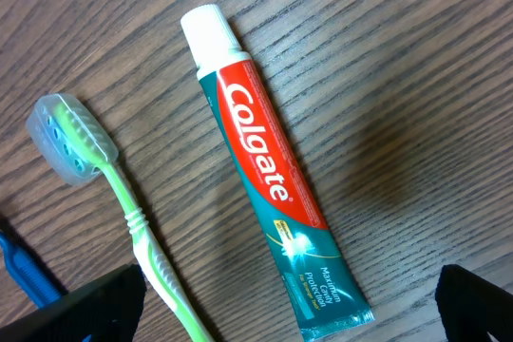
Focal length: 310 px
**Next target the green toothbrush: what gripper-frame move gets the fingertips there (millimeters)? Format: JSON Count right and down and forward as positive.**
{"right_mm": -89, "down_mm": -28, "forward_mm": 49}

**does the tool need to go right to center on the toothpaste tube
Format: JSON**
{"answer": true}

